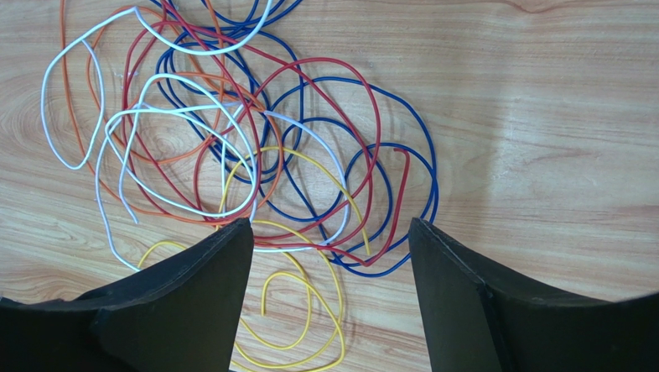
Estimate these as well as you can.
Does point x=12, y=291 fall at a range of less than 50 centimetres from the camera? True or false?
True

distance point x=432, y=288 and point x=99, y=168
About 0.25 metres

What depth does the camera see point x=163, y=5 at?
About 0.20 metres

